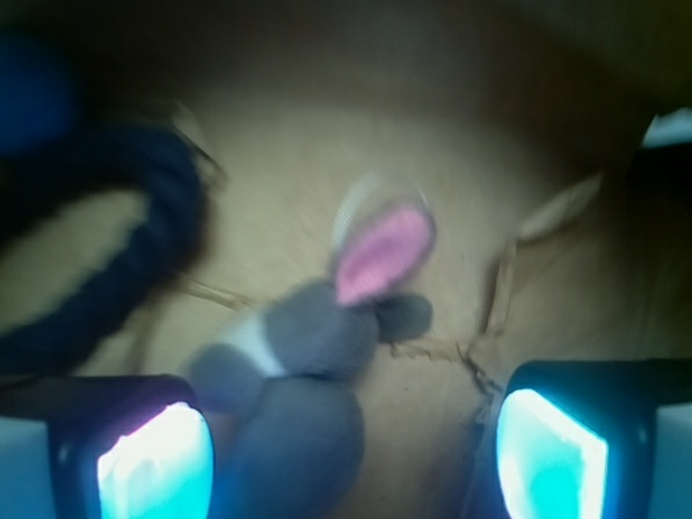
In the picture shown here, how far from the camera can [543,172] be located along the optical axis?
0.432 ft

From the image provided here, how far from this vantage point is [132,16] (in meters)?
0.12

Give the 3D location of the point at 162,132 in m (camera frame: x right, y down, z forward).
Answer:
(-0.055, -0.039, 0.113)

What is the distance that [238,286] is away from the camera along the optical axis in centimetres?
12.0

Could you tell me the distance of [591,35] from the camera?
0.292 feet

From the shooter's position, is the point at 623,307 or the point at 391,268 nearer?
the point at 391,268

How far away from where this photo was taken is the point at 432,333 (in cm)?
12.0

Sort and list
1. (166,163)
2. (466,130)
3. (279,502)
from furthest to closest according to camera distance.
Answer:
(466,130) > (166,163) > (279,502)

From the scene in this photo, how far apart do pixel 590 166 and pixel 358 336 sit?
0.343ft

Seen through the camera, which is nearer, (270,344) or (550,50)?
(270,344)

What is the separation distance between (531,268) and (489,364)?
1.27 inches

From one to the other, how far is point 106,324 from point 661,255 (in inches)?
6.59

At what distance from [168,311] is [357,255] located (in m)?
0.07

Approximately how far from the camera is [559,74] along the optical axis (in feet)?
0.39

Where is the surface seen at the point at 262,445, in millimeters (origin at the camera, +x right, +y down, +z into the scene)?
(-15, 34, 68)

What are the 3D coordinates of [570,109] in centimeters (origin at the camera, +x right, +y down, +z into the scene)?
(7.6, -5.0, 12.6)

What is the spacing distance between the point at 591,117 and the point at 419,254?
3.61 inches

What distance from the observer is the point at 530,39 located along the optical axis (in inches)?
4.40

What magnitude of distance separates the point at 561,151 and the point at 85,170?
15.9 cm

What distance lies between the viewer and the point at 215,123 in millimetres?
134

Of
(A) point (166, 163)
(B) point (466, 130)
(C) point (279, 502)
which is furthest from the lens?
(B) point (466, 130)

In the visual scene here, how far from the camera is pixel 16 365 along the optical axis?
0.309 ft
